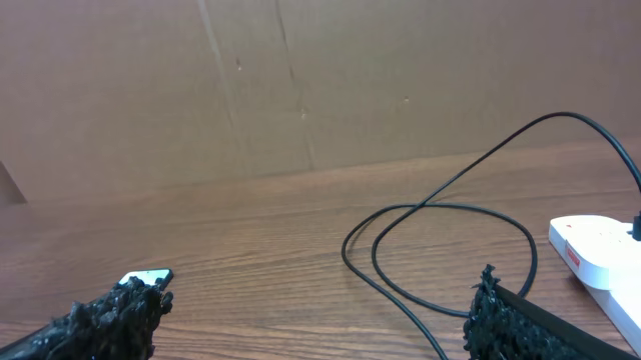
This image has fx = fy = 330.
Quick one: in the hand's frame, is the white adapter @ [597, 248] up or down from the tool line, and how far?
Down by 8.8 cm
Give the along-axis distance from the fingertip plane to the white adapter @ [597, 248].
About 14.2 cm
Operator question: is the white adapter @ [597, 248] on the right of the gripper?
Yep
